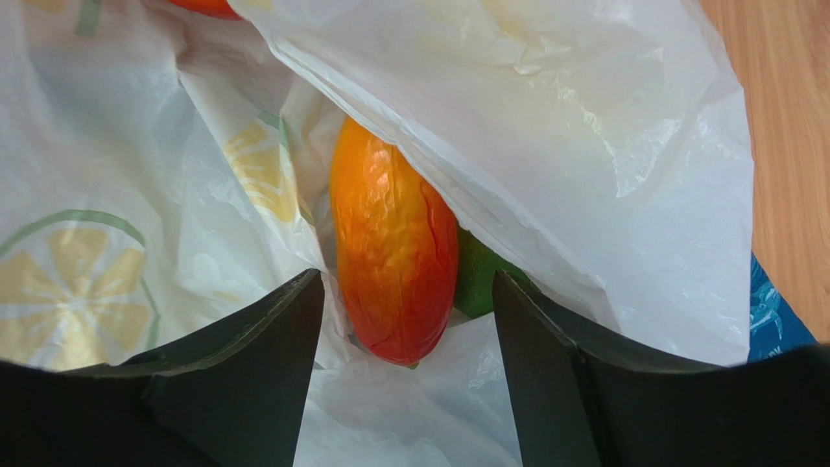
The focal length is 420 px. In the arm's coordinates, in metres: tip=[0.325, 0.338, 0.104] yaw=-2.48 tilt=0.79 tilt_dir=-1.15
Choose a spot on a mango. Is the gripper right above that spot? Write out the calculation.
Mango: pixel (390, 233)
Spot straight below the gripper: (407, 280)
Offset right in the image ≈ -0.008 m
Offset up in the image ≈ 0.018 m
Image right, in the arm's axes = (cos(yaw), sin(yaw)) = (cos(-2.48), sin(-2.48)) = (-0.789, -0.614)
Image up, in the arm's axes = (-sin(yaw), cos(yaw)) = (0.614, -0.789)
Move = offset right × image right + offset up × image up = -0.008 × (-0.789, -0.614) + 0.018 × (0.614, -0.789) = (0.017, -0.009) m
New position = tip + move = (0.325, 0.338) + (0.017, -0.009) = (0.342, 0.329) m
Length of the move = √(0.017² + (-0.009)²) = 0.019 m
Lined up (within 0.02 m)? 0.019 < 0.02, so yes
